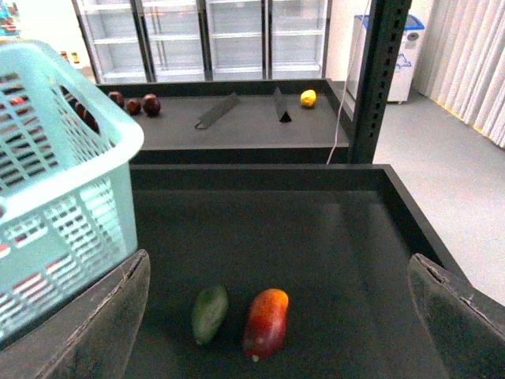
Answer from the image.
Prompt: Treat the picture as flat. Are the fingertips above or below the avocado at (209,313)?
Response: The fingertips appear above the avocado at (209,313) in the picture.

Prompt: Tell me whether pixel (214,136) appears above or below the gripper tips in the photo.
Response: In the photo, pixel (214,136) is above the gripper tips.

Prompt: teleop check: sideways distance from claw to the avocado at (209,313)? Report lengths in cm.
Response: Probably 7.7 centimeters to the left.

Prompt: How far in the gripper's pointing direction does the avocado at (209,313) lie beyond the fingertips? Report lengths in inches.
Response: Still 10.0 inches.

